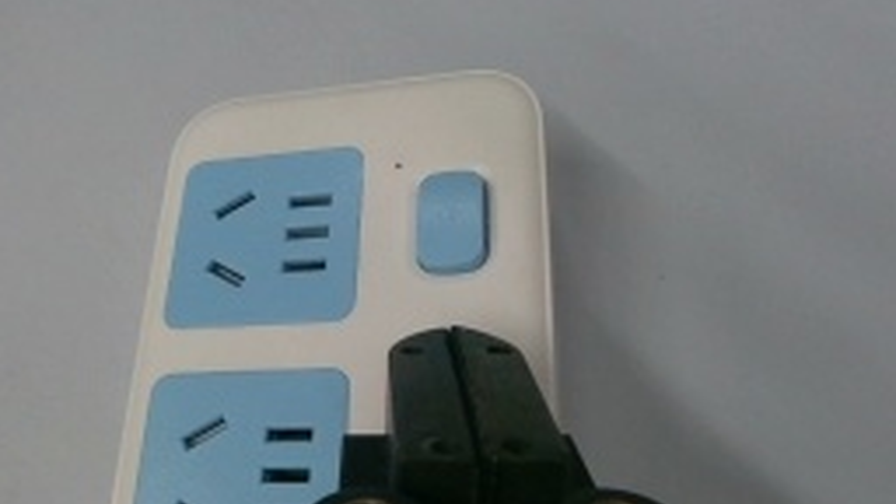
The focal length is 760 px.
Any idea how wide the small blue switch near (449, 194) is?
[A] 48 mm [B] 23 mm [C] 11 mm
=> C
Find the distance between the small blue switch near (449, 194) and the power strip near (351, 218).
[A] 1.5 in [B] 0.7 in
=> B
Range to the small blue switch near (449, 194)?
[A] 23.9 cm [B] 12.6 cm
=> B
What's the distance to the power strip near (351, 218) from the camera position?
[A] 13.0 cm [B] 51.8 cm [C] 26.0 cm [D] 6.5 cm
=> A
